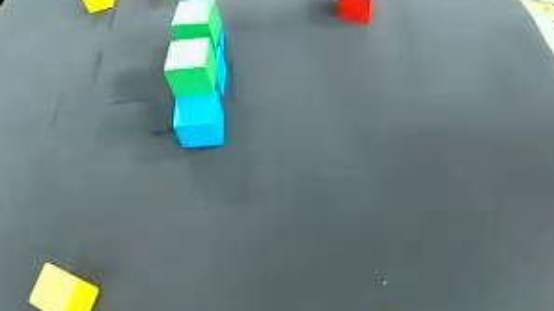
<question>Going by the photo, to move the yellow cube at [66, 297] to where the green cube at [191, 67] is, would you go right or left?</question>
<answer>right</answer>
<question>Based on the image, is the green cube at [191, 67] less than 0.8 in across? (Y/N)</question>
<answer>N</answer>
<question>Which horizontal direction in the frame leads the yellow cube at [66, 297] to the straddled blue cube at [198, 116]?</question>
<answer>right</answer>
